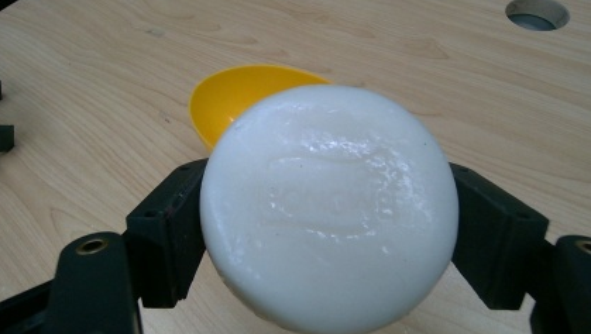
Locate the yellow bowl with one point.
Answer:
[243,97]

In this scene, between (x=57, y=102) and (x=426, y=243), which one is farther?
(x=57, y=102)

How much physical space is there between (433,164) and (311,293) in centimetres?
4.2

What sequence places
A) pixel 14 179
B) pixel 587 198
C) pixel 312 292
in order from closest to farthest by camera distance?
pixel 312 292
pixel 587 198
pixel 14 179

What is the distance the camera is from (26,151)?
0.262 m

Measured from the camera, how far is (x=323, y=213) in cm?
6.9

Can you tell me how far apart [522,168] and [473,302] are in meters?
0.098

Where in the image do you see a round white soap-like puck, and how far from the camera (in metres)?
(329,206), 0.069 metres

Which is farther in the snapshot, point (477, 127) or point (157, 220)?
point (477, 127)

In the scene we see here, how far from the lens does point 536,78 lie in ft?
0.786

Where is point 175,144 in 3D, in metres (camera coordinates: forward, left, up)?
(0.246, 0.097, 0.018)

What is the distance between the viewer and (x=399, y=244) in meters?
0.067

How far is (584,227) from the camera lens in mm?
181

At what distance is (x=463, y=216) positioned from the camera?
81mm

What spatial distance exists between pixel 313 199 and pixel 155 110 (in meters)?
0.243

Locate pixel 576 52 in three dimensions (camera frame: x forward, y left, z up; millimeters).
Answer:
(248, -227, 93)

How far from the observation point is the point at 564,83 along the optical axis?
234mm

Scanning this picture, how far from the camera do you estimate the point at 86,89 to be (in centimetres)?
29.4
